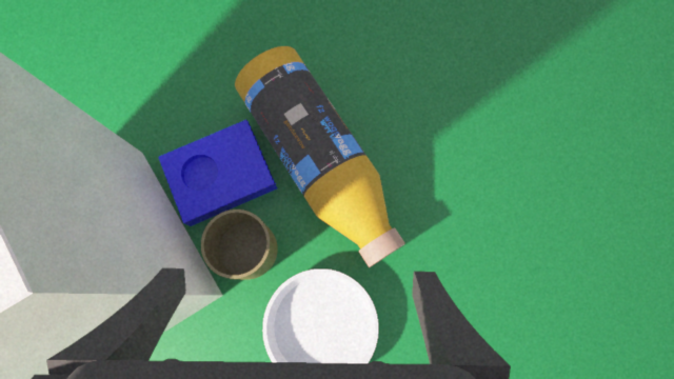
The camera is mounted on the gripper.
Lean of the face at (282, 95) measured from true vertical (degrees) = 84
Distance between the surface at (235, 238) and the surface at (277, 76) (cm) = 12
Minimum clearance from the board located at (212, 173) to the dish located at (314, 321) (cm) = 7
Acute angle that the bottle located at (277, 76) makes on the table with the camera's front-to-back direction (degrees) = 28
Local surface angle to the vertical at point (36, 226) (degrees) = 0
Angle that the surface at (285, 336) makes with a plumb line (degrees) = 90
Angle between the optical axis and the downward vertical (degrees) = 12
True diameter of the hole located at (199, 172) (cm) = 3
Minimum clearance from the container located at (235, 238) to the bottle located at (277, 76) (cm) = 3
